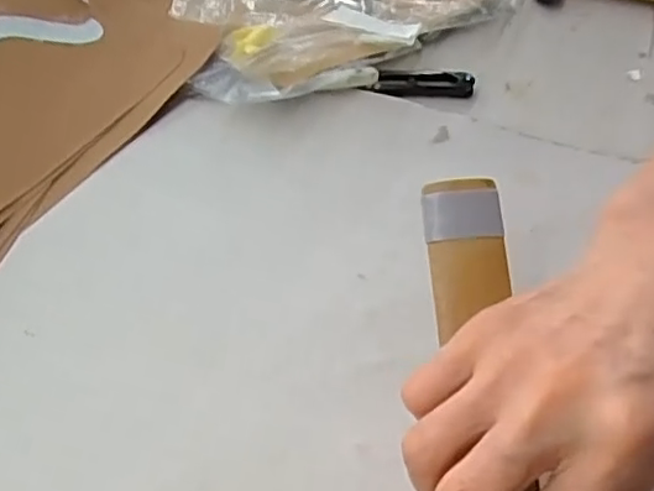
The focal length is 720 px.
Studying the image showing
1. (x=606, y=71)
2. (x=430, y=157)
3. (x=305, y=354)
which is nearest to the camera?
(x=305, y=354)

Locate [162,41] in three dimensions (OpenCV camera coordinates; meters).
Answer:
(-0.101, -0.126, 0.441)

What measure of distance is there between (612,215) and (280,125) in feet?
0.655

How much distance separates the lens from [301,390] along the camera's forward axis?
1.039ft

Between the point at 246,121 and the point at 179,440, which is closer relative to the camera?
the point at 179,440

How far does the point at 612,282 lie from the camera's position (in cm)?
25.0

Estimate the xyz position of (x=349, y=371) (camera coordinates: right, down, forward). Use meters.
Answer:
(0.010, 0.055, 0.321)

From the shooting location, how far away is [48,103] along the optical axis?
395 mm

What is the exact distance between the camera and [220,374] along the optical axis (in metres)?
0.322

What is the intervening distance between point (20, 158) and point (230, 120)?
0.367ft

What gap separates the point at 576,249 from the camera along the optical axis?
361mm

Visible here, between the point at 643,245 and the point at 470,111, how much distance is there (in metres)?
0.185

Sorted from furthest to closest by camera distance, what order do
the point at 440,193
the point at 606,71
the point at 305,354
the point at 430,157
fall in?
the point at 606,71
the point at 430,157
the point at 305,354
the point at 440,193

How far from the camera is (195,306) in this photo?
1.132 feet

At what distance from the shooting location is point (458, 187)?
0.284 meters

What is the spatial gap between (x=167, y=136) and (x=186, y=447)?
177 millimetres

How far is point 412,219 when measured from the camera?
36.9cm

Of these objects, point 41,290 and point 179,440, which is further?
point 41,290

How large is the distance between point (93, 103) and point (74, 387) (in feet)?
0.552

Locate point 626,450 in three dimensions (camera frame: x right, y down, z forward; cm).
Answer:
(8.7, 6.0, 21.3)

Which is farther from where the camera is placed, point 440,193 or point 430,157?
point 430,157

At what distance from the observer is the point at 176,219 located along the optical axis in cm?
37.2

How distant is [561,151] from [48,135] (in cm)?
28.3
